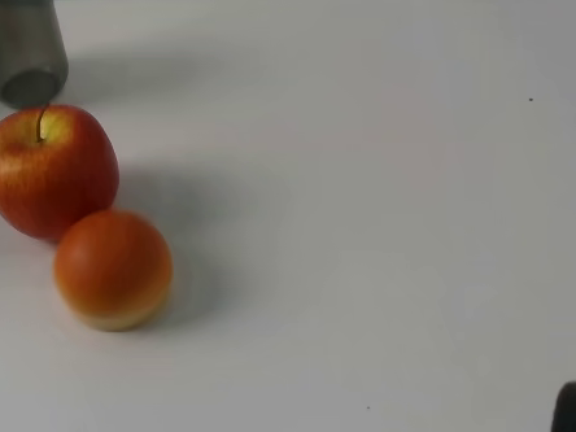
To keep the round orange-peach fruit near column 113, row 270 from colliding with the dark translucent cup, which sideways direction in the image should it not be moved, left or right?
left
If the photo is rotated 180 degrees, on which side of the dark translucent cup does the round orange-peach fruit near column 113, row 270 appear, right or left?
left
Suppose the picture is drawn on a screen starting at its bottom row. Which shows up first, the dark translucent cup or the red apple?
the red apple
